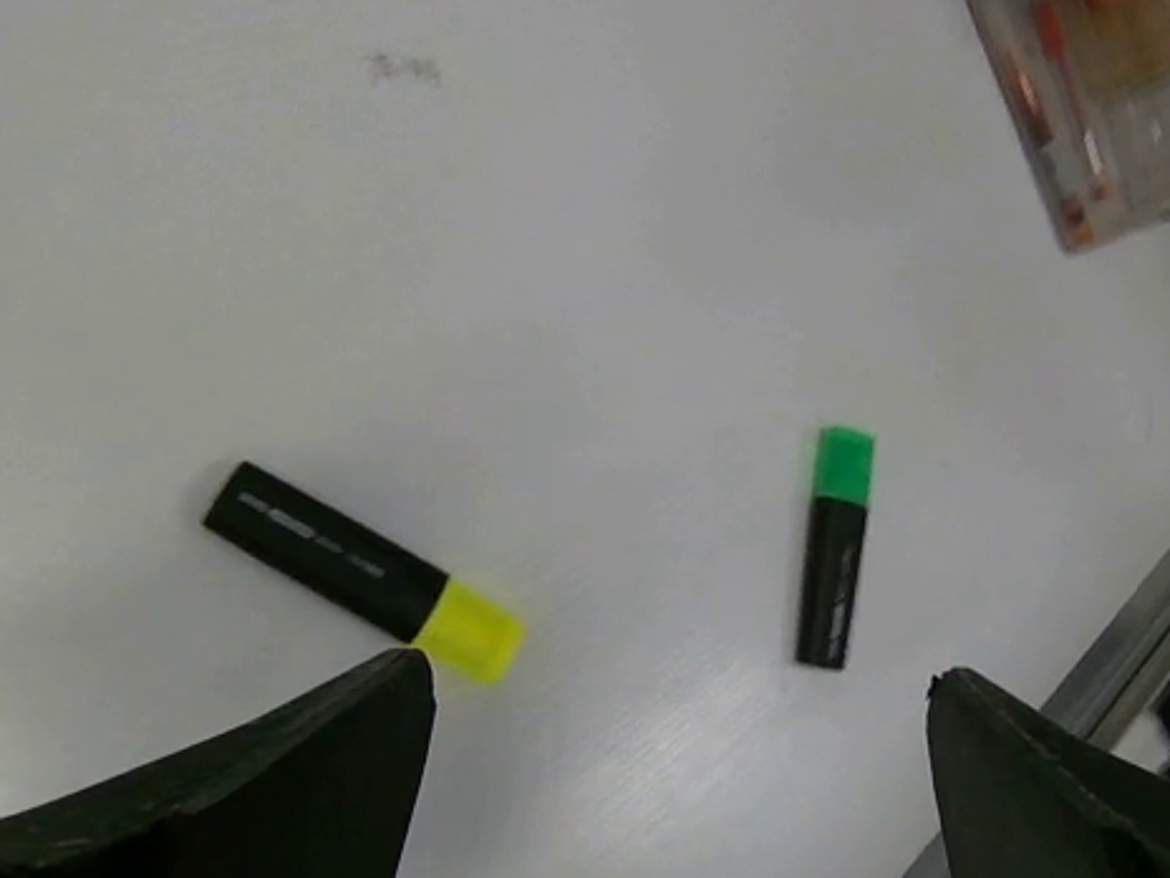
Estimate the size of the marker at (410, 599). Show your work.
Actual size: about 10.4 cm
Opposite edges: (222, 492), (513, 658)
Apparent size = sqrt((513 - 222)^2 + (658 - 492)^2) = 335 px
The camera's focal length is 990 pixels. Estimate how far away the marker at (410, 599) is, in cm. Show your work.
Depth = focal length * actual size / apparent size = 990 * 10.4 / 335 = 30.7 cm
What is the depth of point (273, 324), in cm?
31.4
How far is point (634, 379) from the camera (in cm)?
38.8
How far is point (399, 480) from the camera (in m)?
0.333
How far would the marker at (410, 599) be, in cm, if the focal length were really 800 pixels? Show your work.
Depth = focal length * actual size / apparent size = 800 * 10.4 / 335 = 24.8 cm
